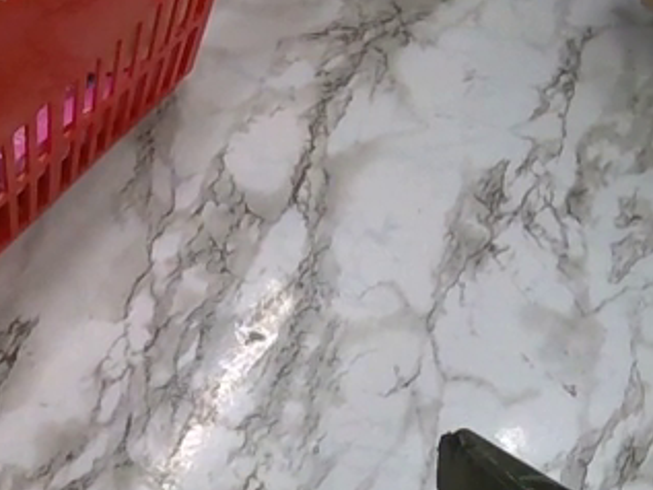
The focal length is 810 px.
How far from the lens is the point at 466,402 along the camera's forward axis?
45.1 centimetres

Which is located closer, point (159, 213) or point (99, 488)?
point (99, 488)

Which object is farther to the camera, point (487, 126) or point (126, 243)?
point (487, 126)

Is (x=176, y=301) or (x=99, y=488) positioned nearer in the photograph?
(x=99, y=488)

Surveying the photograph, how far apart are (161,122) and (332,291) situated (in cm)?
14.7

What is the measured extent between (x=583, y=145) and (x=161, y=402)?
328 mm

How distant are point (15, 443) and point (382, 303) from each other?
216 mm

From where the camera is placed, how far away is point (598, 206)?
0.538 meters

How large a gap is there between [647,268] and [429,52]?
19.9 centimetres

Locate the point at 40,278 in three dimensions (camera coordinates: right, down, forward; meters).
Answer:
(-0.156, 0.018, 0.427)

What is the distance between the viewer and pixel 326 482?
410 mm

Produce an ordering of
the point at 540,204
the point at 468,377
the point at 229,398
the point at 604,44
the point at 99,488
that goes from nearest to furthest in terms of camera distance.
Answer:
the point at 99,488 < the point at 229,398 < the point at 468,377 < the point at 540,204 < the point at 604,44

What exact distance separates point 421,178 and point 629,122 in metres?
0.162

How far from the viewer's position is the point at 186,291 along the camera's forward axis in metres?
0.444

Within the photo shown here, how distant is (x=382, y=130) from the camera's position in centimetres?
52.8

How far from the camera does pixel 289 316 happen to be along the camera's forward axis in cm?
45.1

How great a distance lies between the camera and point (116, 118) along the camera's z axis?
449mm

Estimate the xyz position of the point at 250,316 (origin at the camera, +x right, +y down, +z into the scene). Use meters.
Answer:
(-0.043, 0.040, 0.446)

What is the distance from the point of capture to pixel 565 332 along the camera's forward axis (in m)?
0.488

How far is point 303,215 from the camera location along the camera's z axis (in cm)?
48.5

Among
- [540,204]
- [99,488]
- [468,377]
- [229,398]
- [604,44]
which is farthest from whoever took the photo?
[604,44]

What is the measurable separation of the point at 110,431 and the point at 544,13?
0.424m

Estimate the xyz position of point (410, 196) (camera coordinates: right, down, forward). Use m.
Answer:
(0.050, -0.028, 0.509)
